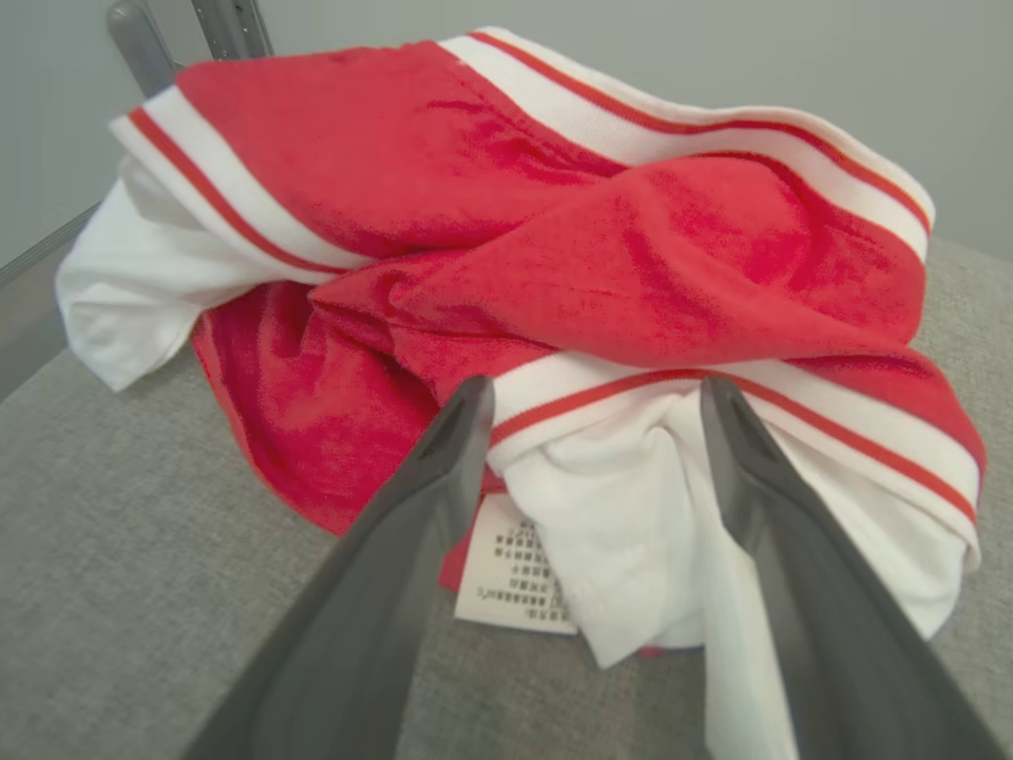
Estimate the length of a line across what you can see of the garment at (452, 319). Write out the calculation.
Physical size ≈ 23.7 cm
Opposite edges: (92, 220), (983, 466)
Size in the image = √((983 − 92)² + (466 − 220)²) = 924 px
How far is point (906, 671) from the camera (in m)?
0.05
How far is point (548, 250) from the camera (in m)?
0.11
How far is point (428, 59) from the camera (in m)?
0.13
